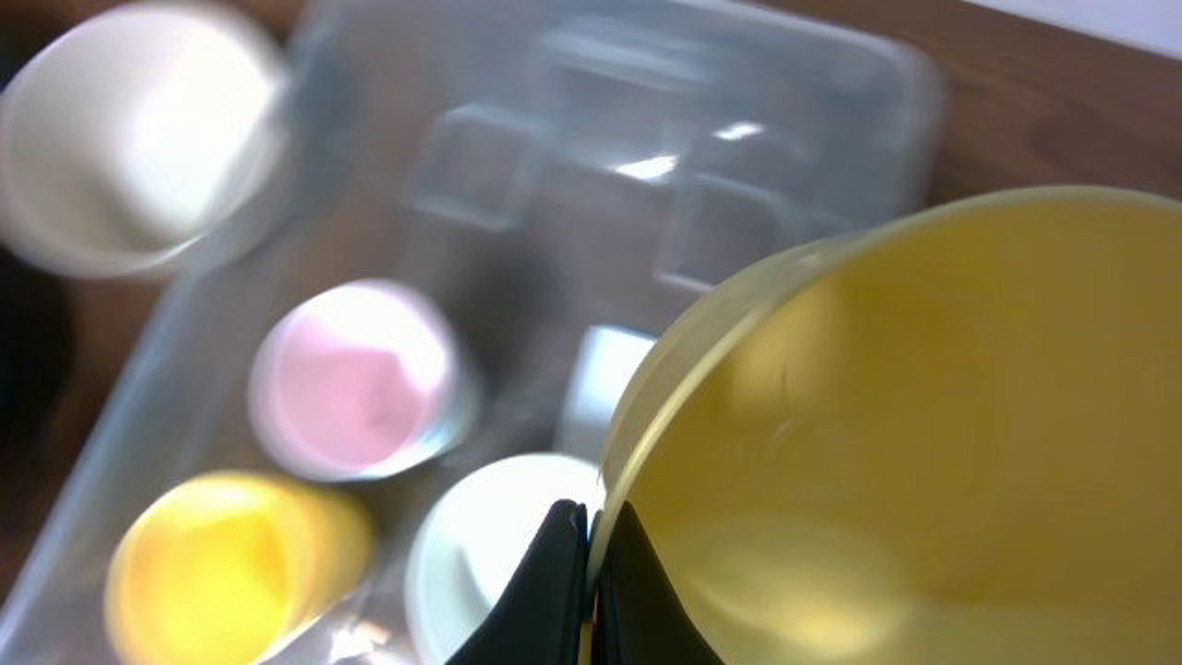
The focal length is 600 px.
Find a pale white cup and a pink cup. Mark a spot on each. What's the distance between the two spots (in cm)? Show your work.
Pale white cup: at (137, 141), depth ≈ 40.1 cm
Pink cup: at (362, 386), depth ≈ 25.7 cm
Gap across the image ≈ 25.7 cm
Depth gap = 40.1 - 25.7 = 14.4 cm
Total distance = √(gap across the image² + depth gap²) = √(25.7² + 14.4²) = 29.5 cm
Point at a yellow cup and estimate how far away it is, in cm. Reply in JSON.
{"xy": [244, 551], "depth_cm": 30.1}
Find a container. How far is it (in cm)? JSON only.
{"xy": [892, 464], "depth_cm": 12.3}
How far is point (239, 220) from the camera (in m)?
0.259
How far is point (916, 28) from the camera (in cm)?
41.3
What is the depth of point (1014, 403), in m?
0.119
